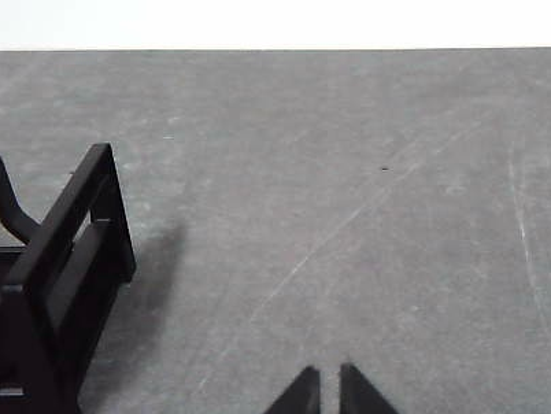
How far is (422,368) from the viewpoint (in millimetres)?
280

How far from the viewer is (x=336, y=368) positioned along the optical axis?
0.930 ft

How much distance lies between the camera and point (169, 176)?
45.3 centimetres

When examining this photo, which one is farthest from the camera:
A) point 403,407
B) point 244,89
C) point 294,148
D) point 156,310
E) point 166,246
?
point 244,89

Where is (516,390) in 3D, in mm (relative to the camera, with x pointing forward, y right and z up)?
(266, 108, -82)

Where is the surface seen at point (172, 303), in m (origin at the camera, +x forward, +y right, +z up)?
(0.329, -0.054, -0.051)

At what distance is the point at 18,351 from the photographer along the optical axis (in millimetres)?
234

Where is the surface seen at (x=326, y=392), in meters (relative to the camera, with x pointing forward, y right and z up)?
(0.272, 0.023, -0.083)

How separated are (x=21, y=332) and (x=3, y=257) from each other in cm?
12.8

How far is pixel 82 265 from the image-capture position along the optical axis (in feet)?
0.964

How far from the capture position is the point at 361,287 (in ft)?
1.098

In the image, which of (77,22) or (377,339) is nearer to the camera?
(377,339)

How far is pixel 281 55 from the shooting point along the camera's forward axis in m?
0.693

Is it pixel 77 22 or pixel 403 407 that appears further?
pixel 77 22

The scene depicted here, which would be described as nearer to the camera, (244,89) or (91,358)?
(91,358)

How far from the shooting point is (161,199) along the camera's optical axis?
42.5 centimetres

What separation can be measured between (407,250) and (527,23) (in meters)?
0.426

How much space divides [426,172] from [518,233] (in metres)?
0.094

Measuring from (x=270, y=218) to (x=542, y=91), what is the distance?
13.17 inches

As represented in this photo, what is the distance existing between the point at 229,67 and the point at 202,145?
0.190m

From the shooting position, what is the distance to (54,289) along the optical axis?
275mm

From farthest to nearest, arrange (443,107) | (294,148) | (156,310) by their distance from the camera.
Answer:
(443,107) → (294,148) → (156,310)

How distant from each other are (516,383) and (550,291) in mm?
75
